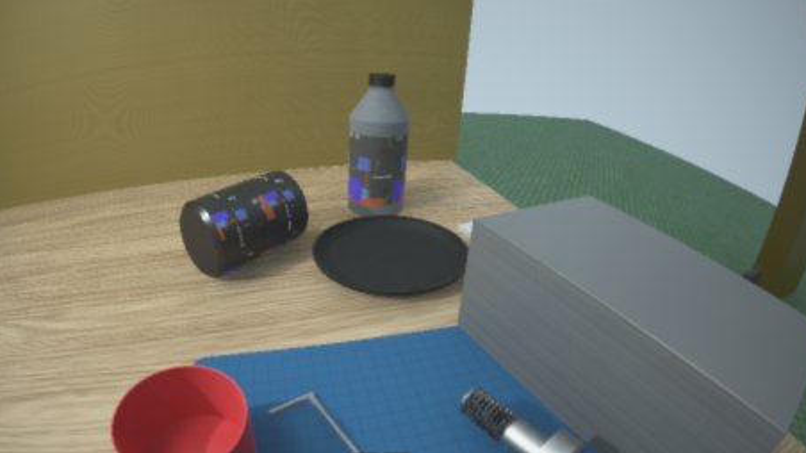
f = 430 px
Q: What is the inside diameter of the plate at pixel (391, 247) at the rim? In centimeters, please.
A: 14.5
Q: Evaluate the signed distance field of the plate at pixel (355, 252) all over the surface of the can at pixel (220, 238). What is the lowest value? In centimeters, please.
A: 1.4
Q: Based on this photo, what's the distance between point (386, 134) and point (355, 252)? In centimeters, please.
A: 13.6
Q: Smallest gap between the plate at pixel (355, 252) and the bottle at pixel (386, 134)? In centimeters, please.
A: 2.3
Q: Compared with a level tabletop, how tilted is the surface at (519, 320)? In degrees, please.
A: 90
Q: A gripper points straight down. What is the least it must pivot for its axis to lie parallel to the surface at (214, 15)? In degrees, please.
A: 0
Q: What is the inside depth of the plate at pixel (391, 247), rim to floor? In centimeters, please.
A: 1.1
